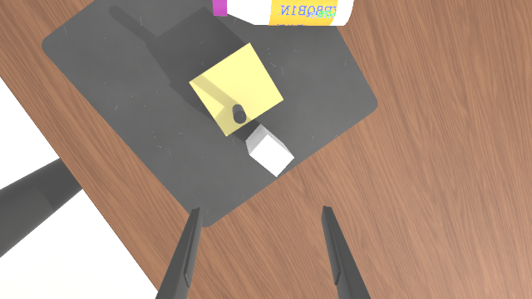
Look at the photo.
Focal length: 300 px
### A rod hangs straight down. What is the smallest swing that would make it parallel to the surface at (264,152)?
~90°.

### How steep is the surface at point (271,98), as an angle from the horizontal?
~0°.

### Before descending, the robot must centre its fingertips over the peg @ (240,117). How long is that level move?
~2.9 cm.

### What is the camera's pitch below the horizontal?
~73°.

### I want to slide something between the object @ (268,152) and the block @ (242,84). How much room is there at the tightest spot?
~1.5 cm.

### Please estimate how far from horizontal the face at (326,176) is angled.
~0°.

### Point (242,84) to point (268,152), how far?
~7.3 cm.

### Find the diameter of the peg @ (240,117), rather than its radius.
~1.1 cm.

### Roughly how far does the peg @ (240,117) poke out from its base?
~5.0 cm.

